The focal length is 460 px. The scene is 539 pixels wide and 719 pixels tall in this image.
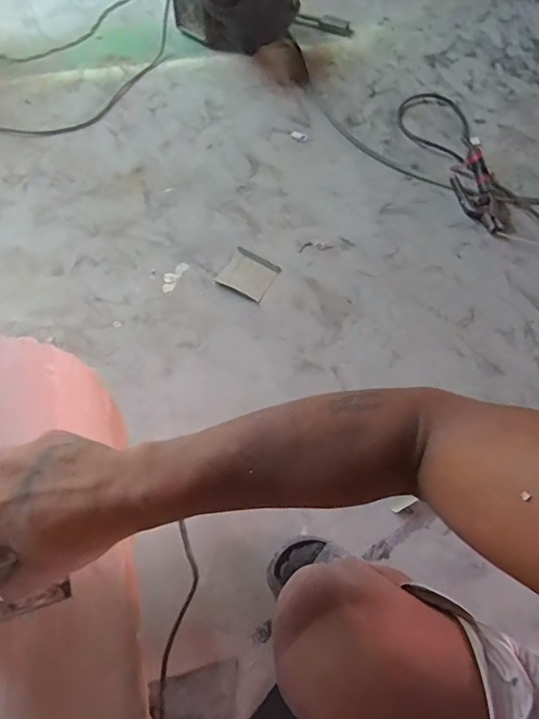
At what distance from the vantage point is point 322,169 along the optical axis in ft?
4.067

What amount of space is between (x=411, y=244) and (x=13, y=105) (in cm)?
118.6

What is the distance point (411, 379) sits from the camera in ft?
3.183

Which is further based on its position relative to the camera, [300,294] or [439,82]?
[439,82]

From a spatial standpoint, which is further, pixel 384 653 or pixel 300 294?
pixel 300 294

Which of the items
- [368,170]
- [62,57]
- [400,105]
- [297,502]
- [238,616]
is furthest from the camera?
[62,57]

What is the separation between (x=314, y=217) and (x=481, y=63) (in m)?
0.902

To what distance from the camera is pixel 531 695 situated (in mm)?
350

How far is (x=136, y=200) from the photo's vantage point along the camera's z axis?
1.187 metres

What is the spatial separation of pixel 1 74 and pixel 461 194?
144.1 centimetres

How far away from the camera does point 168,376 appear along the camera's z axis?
95.7cm

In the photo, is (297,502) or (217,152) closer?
(297,502)

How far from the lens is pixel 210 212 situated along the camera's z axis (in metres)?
1.180

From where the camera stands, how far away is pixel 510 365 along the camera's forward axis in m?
0.998

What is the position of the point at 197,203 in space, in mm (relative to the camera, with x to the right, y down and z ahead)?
(-184, -400, 1194)

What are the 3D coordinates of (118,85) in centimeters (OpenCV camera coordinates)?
(-44.8, -81.4, 138.3)

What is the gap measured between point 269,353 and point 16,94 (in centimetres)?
112.6

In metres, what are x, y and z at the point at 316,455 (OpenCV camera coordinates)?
(0.033, 0.067, 0.325)

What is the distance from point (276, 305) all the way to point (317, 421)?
73.8 cm

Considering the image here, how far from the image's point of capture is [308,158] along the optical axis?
4.145 ft

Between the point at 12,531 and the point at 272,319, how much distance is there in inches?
30.32

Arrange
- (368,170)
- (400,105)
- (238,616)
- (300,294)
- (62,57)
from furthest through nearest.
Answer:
(62,57) > (400,105) > (368,170) > (300,294) > (238,616)

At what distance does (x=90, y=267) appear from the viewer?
3.586ft
